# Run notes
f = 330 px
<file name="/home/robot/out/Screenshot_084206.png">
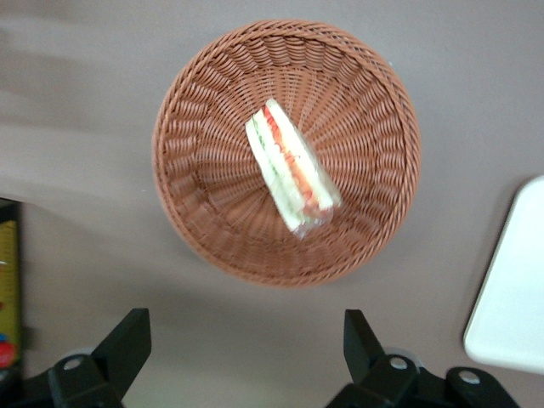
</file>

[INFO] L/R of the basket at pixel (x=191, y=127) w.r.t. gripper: left
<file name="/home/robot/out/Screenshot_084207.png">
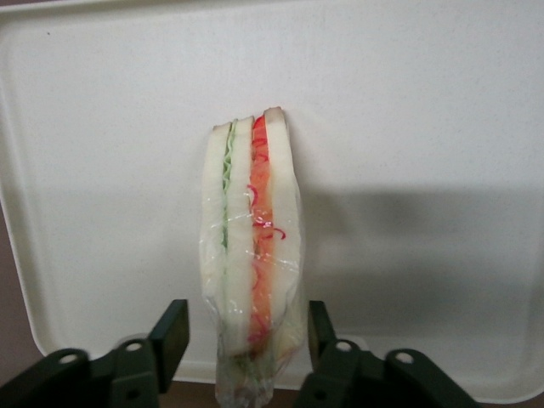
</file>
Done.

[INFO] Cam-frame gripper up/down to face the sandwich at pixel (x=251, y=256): up
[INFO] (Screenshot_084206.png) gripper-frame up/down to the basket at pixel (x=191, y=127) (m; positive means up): +0.108
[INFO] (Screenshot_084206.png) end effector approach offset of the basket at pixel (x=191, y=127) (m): 0.244
